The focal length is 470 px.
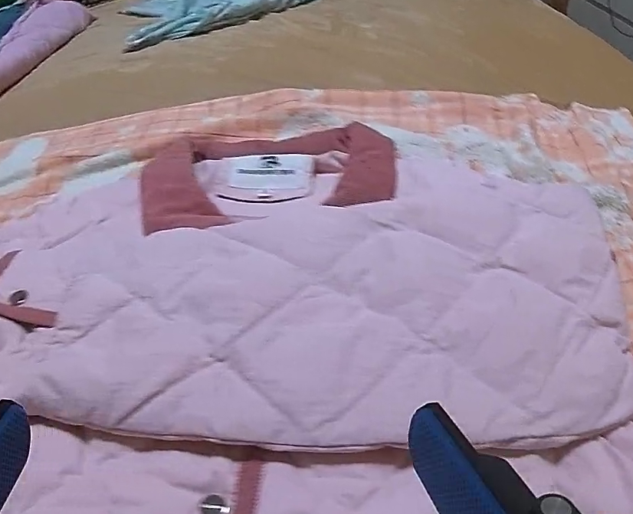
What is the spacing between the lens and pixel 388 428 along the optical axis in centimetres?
22.2

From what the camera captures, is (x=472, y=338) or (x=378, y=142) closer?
(x=472, y=338)

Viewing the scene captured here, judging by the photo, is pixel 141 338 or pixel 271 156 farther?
pixel 271 156

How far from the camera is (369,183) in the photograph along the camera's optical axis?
39.5cm

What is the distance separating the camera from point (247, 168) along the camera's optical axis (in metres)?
0.448

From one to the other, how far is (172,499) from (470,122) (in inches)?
19.06

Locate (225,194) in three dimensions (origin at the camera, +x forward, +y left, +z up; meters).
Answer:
(0.421, 0.082, 0.057)

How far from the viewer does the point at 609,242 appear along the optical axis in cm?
36.8

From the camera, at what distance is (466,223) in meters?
0.321

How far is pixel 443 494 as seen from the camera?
0.093 metres

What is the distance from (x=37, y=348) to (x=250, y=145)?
0.307 meters

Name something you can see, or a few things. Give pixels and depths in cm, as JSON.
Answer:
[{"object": "pink quilted jacket", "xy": [300, 326], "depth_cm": 26.6}, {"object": "tan bed", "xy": [415, 19], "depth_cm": 90.5}]

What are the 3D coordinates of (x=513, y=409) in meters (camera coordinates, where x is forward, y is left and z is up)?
(0.228, -0.109, -0.078)

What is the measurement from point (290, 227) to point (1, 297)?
21.7 cm

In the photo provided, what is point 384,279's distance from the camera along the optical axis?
11.45 inches

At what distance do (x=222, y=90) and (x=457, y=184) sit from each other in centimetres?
41.5

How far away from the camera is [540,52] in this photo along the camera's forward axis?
2.467 feet

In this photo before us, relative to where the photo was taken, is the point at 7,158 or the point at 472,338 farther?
the point at 7,158
